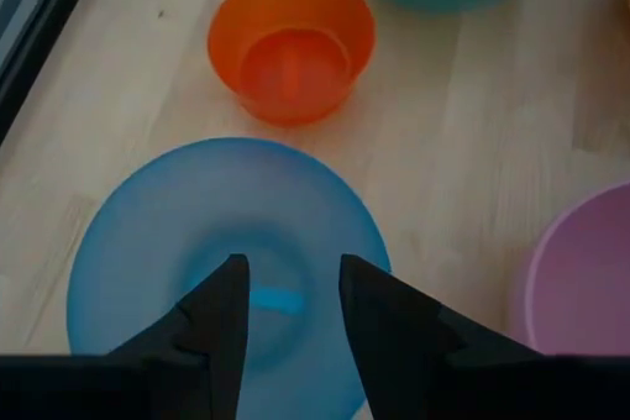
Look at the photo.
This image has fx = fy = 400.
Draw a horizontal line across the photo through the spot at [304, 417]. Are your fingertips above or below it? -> above
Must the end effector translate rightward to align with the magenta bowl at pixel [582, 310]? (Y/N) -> Y
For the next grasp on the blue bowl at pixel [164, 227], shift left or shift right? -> left
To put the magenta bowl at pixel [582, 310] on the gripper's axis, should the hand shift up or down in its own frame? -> down
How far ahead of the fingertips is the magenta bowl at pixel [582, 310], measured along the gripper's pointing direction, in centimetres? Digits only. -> 10.6
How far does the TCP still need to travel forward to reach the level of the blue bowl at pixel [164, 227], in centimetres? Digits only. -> 10.7
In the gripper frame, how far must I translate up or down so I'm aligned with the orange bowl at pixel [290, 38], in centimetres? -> up by 6.9
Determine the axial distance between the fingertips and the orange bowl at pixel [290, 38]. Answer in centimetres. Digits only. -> 25.7
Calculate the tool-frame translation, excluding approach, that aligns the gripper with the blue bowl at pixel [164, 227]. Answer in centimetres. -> left by 6.4, then down by 3.4
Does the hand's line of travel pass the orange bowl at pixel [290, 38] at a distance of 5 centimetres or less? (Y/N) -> N
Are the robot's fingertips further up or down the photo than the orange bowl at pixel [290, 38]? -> down
